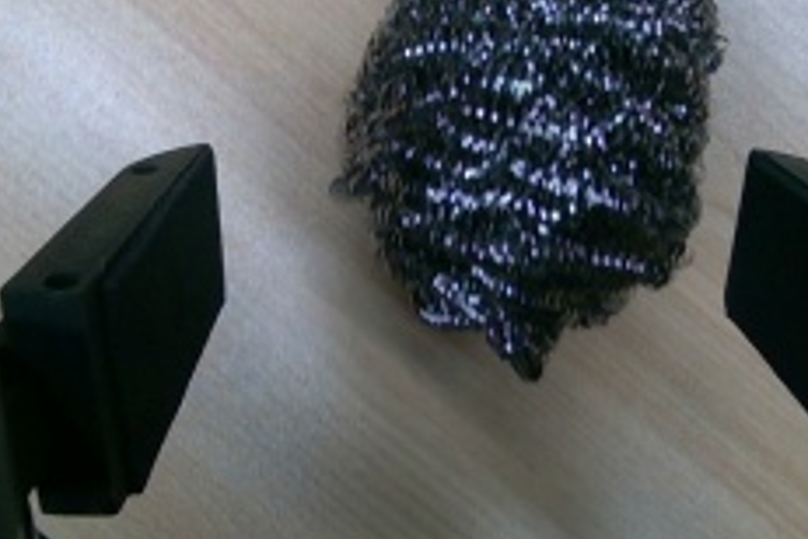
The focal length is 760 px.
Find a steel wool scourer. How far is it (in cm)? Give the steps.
Pixel: (536, 99)
Opposite edges: (390, 8), (696, 185)
Size in the image = √((696 − 390)² + (185 − 8)²) = 354 px
Real size ≈ 4.6 cm
Distance from the camera = focal length × real size ÷ size in the image = 760 × 4.6 ÷ 354 = 9.9 cm
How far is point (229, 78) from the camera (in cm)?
14.0
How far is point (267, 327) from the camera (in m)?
0.142
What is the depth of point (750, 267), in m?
0.095
